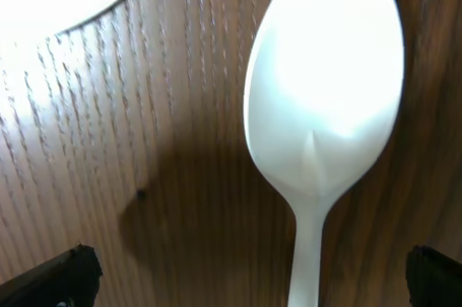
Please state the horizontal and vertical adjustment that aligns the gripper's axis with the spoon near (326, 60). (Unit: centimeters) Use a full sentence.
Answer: The alignment correction needed for the spoon near (326, 60) in the gripper's own frame is 2.0 centimeters to the right and 5.6 centimeters up.
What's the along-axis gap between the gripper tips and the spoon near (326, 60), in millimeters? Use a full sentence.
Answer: The spoon near (326, 60) lies ahead of the gripper tips, along the gripper axis, by 12 millimeters.
